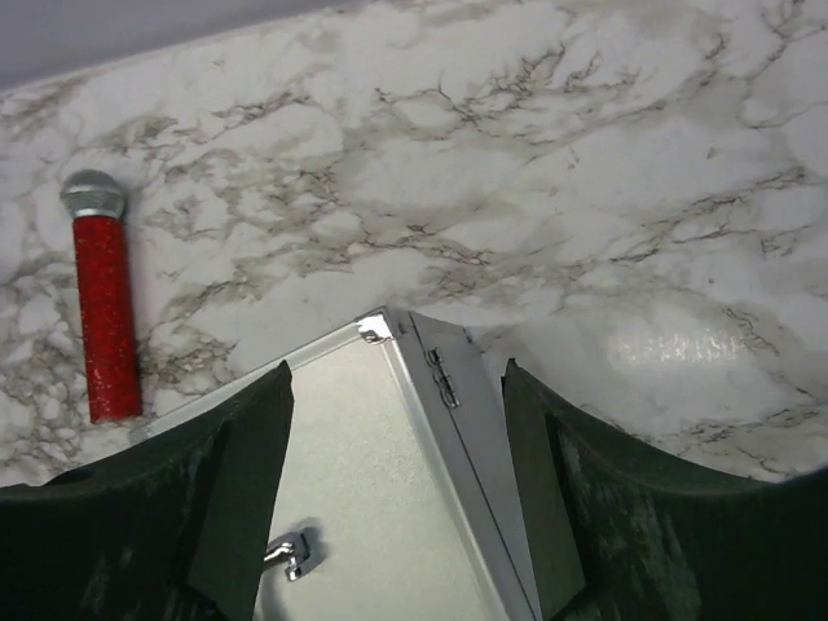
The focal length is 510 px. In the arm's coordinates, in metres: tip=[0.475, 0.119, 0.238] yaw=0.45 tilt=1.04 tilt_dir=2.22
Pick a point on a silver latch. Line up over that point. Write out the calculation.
Silver latch: pixel (435, 359)
Spot straight below the gripper: (511, 379)
Error right in the image ~ -0.015 m
Error up in the image ~ 0.011 m
Image right, in the arm's axes = (cos(yaw), sin(yaw)) = (cos(0.45), sin(0.45)) = (0.900, 0.435)
Image up, in the arm's axes = (-sin(yaw), cos(yaw)) = (-0.435, 0.900)
Move = error right * image right + error up * image up = -0.015 * (0.900, 0.435) + 0.011 * (-0.435, 0.900) = (-0.018, 0.003) m
Goal = tip + move = (0.475, 0.119) + (-0.018, 0.003) = (0.457, 0.122) m
Distance to move = sqrt((-0.018)**2 + 0.003**2) = 0.018 m
Lined up to begin with (within 0.02 m)? 0.018 < 0.02, so yes
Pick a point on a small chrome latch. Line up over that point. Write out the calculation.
Small chrome latch: pixel (291, 550)
Spot straight below the gripper: (511, 379)
Error right in the image ~ -0.071 m
Error up in the image ~ -0.072 m
Image right, in the arm's axes = (cos(yaw), sin(yaw)) = (cos(0.45), sin(0.45)) = (0.900, 0.435)
Image up, in the arm's axes = (-sin(yaw), cos(yaw)) = (-0.435, 0.900)
Move = error right * image right + error up * image up = -0.071 * (0.900, 0.435) + (-0.072) * (-0.435, 0.900) = (-0.033, -0.096) m
Goal = tip + move = (0.475, 0.119) + (-0.033, -0.096) = (0.442, 0.023) m
Distance to move = sqrt((-0.033)**2 + (-0.096)**2) = 0.102 m
Lined up to begin with (within 0.02 m)? 0.102 >= 0.02, so no
